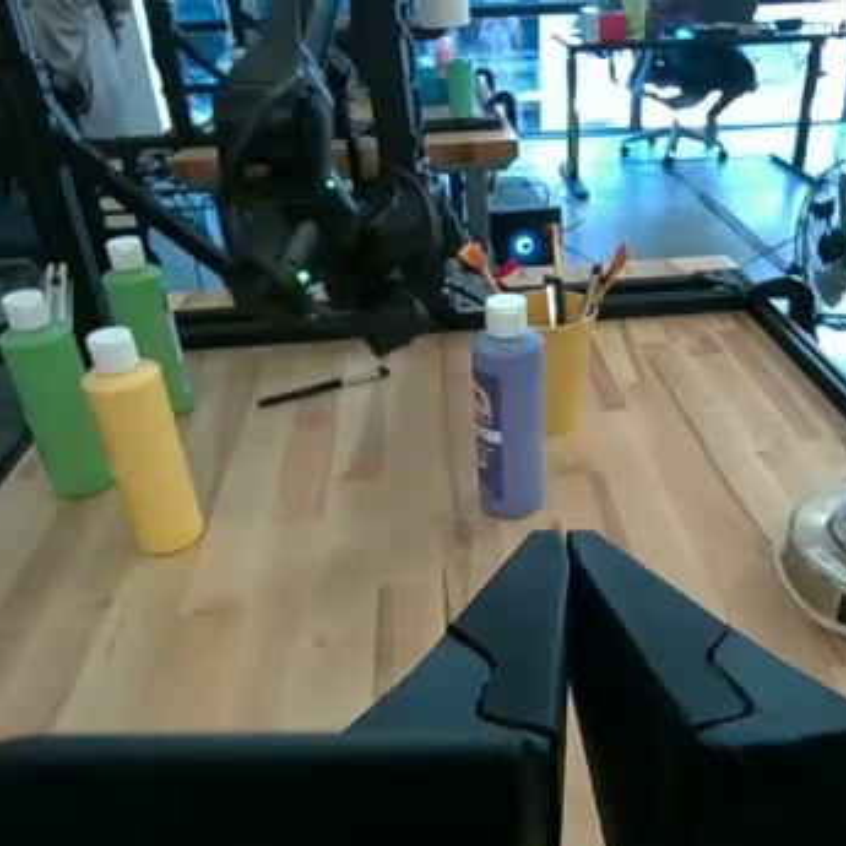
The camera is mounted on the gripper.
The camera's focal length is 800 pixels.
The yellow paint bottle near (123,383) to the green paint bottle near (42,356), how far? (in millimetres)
Approx. 116 mm.
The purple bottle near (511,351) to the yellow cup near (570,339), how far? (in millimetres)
Approx. 128 mm.
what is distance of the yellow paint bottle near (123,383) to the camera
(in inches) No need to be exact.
Approx. 20 in.
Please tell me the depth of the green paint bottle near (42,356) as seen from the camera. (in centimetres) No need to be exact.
Approx. 57 cm.
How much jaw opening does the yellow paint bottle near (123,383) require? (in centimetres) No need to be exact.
Approx. 4 cm.
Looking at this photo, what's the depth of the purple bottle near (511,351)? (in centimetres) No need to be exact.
Approx. 53 cm.
